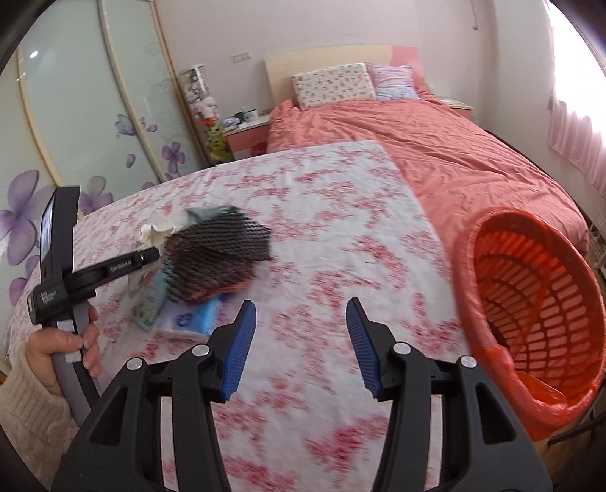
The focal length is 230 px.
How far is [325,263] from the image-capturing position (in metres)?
0.218

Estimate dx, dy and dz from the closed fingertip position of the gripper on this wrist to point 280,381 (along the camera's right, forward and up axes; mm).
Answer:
(-17, 19, -60)

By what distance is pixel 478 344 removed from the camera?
0.123 m

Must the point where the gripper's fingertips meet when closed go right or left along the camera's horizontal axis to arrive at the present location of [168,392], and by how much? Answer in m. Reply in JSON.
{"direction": "left", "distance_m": 0.048}

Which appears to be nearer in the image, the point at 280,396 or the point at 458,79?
the point at 280,396

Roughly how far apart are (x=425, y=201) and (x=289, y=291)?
1.988 feet

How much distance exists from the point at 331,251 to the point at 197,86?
7.116 feet

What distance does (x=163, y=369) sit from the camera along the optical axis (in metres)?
0.068

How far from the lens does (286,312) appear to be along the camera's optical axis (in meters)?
0.189

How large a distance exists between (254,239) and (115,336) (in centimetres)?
20.6

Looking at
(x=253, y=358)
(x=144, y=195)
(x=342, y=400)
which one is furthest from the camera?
(x=144, y=195)

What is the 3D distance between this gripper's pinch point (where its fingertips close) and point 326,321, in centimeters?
5.5

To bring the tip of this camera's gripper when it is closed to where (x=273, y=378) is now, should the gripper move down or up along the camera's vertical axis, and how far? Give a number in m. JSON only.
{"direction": "down", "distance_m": 0.059}

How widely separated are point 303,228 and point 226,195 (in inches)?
6.32

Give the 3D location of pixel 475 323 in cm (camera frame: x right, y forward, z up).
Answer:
(13.0, 13.2, -5.7)

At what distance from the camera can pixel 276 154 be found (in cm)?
42.8

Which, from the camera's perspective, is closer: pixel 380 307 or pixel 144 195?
pixel 380 307

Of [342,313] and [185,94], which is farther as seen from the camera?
[185,94]

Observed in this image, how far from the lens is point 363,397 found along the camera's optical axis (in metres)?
0.129

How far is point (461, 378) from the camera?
0.181 feet

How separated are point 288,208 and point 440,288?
198 millimetres

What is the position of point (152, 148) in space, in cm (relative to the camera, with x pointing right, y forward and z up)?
(-110.0, 135.1, 72.5)

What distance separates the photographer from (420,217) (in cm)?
23.9

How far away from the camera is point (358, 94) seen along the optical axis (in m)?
1.600

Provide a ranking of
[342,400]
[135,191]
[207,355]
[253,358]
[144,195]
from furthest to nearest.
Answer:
[135,191]
[144,195]
[253,358]
[342,400]
[207,355]

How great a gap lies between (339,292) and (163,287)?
0.179 m

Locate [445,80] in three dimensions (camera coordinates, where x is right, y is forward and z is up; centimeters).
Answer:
(152.8, 165.3, 178.7)
